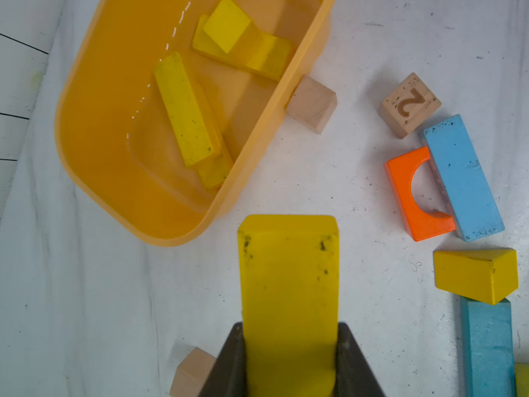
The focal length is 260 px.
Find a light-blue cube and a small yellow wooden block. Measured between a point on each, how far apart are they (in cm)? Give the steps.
Light-blue cube: pixel (467, 194), depth ≈ 19.4 cm
Small yellow wooden block: pixel (477, 275), depth ≈ 18.9 cm
Offset across the image ≈ 5.5 cm
Depth offset = 19.4 - 18.9 = 0.5 cm
Straight-line distance = √(offset across the image² + depth offset²) = √(5.5² + 0.5²) = 5.5 cm
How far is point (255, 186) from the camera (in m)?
0.245
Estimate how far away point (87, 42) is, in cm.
20.5
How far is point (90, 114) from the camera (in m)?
0.232
